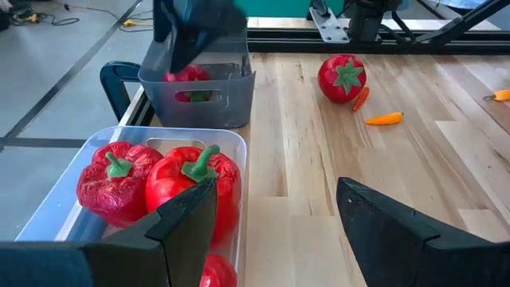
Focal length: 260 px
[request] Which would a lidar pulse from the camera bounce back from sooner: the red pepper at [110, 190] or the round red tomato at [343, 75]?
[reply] The red pepper.
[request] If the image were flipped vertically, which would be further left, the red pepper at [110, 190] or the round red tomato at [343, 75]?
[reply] The red pepper.
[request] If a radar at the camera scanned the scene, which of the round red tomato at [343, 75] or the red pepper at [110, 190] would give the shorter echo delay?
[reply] The red pepper.
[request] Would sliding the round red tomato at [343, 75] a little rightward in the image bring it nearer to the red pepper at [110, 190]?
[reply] No.
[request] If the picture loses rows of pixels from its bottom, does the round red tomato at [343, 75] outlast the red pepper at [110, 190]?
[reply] Yes.
